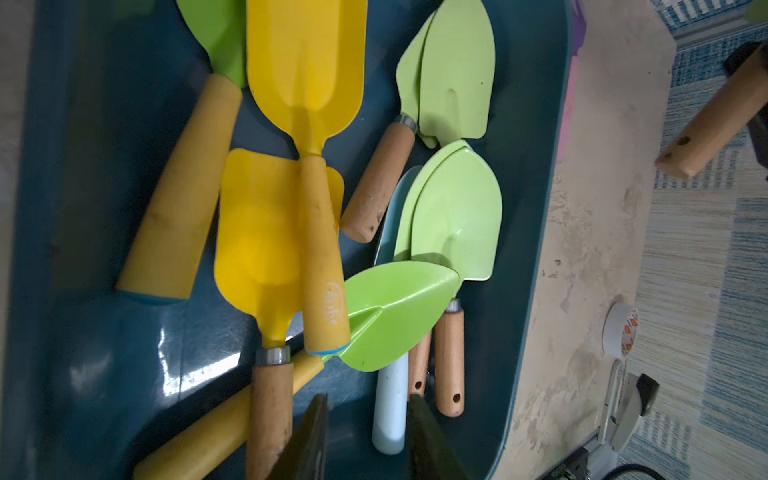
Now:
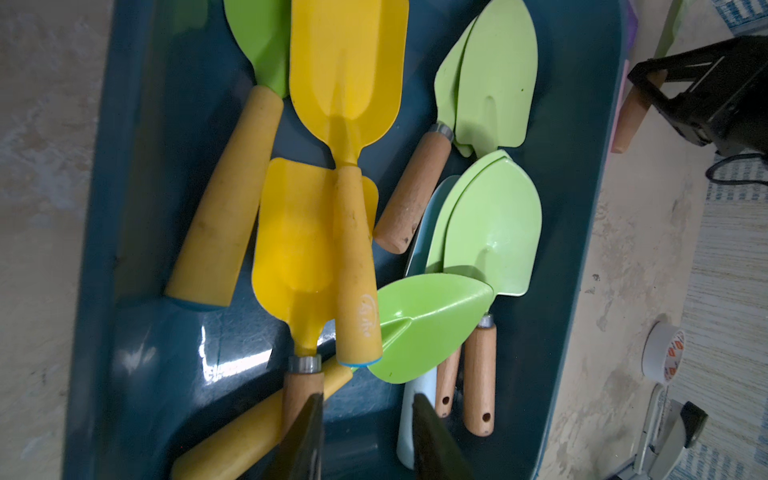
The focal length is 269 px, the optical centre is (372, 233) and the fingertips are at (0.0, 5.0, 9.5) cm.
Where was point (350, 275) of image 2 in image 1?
[315, 264]
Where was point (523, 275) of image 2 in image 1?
[486, 260]
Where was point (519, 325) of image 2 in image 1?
[485, 308]
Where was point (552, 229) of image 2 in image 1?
[512, 217]
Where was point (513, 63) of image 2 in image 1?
[472, 57]
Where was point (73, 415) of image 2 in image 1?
[9, 420]
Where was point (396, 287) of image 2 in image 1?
[364, 276]
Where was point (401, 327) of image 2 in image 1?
[372, 316]
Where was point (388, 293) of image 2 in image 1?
[357, 282]
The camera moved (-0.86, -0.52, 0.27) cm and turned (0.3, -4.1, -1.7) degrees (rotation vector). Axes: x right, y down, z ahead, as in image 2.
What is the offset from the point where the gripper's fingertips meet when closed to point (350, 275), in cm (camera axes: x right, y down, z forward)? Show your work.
Same point in image 1: (315, 264)
Lens distortion: small
With the camera's turn undone = (315, 264) rotated by (-0.3, 4.1, 1.7) degrees = (334, 264)
Parallax in x = 334 - 350 = -16 px
Pixels from centre = 334 - 372 = -38 px
Depth = (focal length · move right - pixels from centre · move ahead) / parallax = (269 · (-0.86) - (-38) · 0.27) / (-16) = (-231.34 - (-10.26)) / (-16) = -221.08 / (-16) = 13.8 cm
Right of the camera = (x - centre x) · depth / focal length = (350 - 372) · 13.8 / 269 = -1.1 cm
Down from the camera = (y - centre y) · depth / focal length = (275 - 233) · 13.8 / 269 = 2.2 cm
Offset = (right, down, depth) - fingertips = (-1.1, 2.2, 13.8) - (0.0, 5.0, 9.5) = (-1.1, -2.8, 4.3) cm
Is that point where the fingertips would close? no
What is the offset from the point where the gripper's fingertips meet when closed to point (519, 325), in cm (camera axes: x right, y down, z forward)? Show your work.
Same point in image 1: (485, 308)
Lens distortion: small
With the camera's turn undone = (485, 308) rotated by (-0.3, 4.1, 1.7) degrees = (506, 316)
Parallax in x = 506 - 519 = -13 px
Pixels from centre = 506 - 372 = 134 px
Depth = (focal length · move right - pixels from centre · move ahead) / parallax = (269 · (-0.86) - 134 · 0.27) / (-13) = (-231.34 - 36.18) / (-13) = -267.52 / (-13) = 20.6 cm
Right of the camera ≈ 11.4 cm
Down from the camera ≈ 6.6 cm
Offset = (right, down, depth) - fingertips = (11.4, 6.6, 20.6) - (0.0, 5.0, 9.5) = (11.4, 1.6, 11.1) cm
Is that point where the fingertips would close? no
